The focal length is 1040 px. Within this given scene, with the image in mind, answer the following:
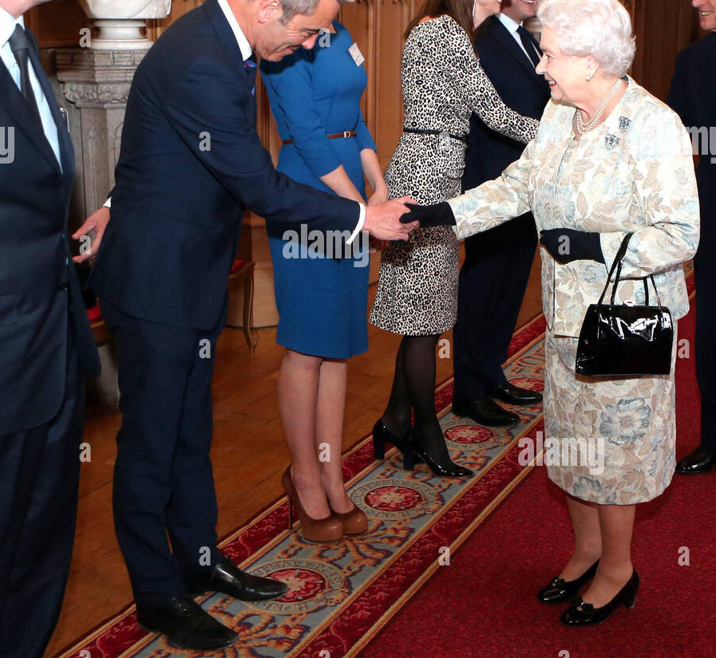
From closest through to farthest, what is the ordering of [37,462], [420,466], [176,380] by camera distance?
[37,462] < [176,380] < [420,466]

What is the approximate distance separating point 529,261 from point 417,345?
1108mm

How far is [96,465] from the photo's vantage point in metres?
4.16

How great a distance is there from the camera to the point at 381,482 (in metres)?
4.05

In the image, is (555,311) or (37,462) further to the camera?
(555,311)

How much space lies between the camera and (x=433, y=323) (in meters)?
3.93

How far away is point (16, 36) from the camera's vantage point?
210 centimetres

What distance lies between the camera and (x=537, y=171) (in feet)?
9.18

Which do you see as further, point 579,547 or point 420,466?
point 420,466

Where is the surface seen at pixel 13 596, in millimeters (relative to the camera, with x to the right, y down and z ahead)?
(-799, 621, 2422)

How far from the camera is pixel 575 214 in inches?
106

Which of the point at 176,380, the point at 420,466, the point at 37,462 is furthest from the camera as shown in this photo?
the point at 420,466

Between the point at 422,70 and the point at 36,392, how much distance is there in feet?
7.14

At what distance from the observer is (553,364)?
9.52 ft

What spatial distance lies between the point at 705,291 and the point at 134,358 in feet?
7.66

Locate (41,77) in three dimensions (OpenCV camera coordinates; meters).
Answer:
(-0.69, -0.55, 2.24)

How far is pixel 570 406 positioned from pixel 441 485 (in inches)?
48.6

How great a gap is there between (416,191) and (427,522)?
4.01ft

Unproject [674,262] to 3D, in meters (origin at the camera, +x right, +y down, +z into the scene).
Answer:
(0.78, -0.16, 2.58)

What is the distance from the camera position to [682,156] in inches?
100

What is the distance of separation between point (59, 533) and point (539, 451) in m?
2.37

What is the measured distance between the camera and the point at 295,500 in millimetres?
3589

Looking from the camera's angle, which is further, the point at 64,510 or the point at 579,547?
the point at 579,547
